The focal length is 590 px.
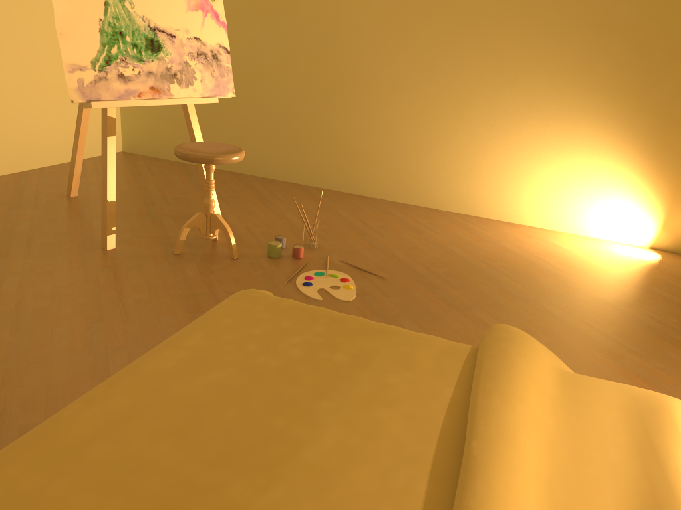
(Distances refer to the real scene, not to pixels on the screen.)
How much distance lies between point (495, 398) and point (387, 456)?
251mm

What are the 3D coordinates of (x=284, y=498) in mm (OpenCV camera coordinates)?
(-90, 396, 958)

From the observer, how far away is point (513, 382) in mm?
1233

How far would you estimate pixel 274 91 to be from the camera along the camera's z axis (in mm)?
4559

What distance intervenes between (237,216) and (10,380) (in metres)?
2.02

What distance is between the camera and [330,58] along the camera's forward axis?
4.31 metres

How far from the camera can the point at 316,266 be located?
10.1 feet

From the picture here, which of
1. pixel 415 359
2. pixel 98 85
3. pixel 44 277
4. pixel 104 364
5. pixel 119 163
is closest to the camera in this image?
pixel 415 359

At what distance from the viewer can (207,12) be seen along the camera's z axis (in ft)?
11.0

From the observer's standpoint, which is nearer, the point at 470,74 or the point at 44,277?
the point at 44,277

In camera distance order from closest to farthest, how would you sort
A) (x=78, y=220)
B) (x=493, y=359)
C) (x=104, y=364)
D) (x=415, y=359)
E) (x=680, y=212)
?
(x=493, y=359)
(x=415, y=359)
(x=104, y=364)
(x=78, y=220)
(x=680, y=212)

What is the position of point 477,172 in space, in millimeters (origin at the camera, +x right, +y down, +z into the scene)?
(965, -580, 4166)

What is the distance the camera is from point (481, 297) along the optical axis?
114 inches

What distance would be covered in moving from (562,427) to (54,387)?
60.5 inches

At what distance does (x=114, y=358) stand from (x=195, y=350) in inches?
34.2

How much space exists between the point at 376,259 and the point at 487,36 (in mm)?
1766

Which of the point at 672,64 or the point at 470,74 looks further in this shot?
the point at 470,74

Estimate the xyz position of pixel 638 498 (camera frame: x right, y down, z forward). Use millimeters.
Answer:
(516, 421, 1020)

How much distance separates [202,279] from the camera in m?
2.80

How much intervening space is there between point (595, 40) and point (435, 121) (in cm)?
111

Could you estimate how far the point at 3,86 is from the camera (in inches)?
160

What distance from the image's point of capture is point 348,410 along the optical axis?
1198 millimetres

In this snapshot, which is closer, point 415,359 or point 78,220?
point 415,359
